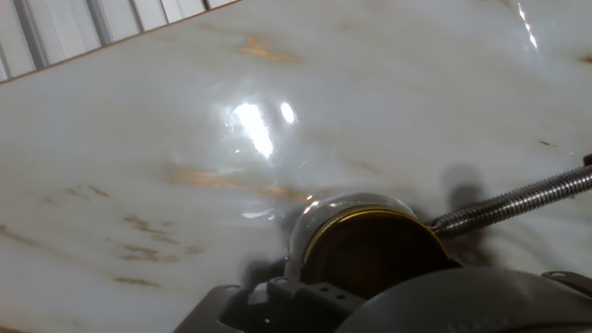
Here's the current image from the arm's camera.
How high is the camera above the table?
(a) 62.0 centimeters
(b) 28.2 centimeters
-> (b) 28.2 centimeters
